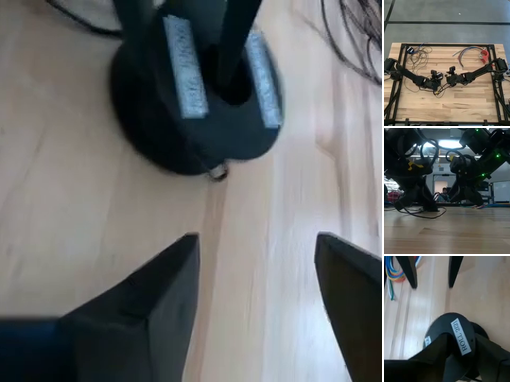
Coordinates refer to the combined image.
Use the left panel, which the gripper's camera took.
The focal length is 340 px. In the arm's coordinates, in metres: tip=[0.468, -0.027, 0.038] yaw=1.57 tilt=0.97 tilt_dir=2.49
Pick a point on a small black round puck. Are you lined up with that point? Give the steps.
Small black round puck: pixel (153, 127)
Spot straight below the gripper: (178, 263)
Offset right in the picture ≈ -0.021 m
Offset up in the picture ≈ 0.051 m
Picture right, in the arm's axes = (cos(yaw), sin(yaw)) = (cos(1.57), sin(1.57)) = (0.001, 1.000)
Picture up, in the arm's axes = (-sin(yaw), cos(yaw)) = (-1.000, 0.001)
Move = offset right × picture right + offset up × picture up = -0.021 × (0.001, 1.000) + 0.051 × (-1.000, 0.001) = (-0.051, -0.021) m
Target = tip + move = (0.468, -0.027) + (-0.051, -0.021) = (0.417, -0.048) m
Distance to move = √((-0.051)² + (-0.021)²) = 0.055 m
Lined up (within 0.02 m)? 0.055 ≥ 0.02, so no
